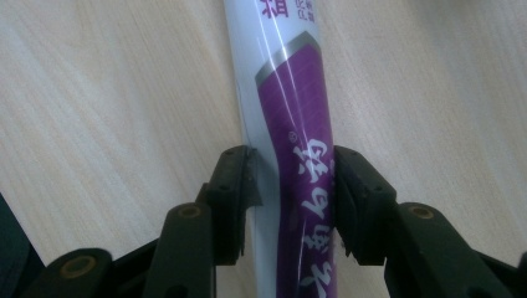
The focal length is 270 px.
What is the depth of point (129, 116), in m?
0.114
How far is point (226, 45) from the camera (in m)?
0.111
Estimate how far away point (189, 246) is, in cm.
5.5
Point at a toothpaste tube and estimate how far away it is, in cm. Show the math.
Location: (282, 98)
Edges: (258, 151), (332, 142)
Size in pixels = √((332 - 258)² + (151 - 142)²) = 75 px
Actual size ≈ 2.1 cm
Depth = focal length · actual size / size in pixels = 270 · 2.1 / 75 = 7.6 cm
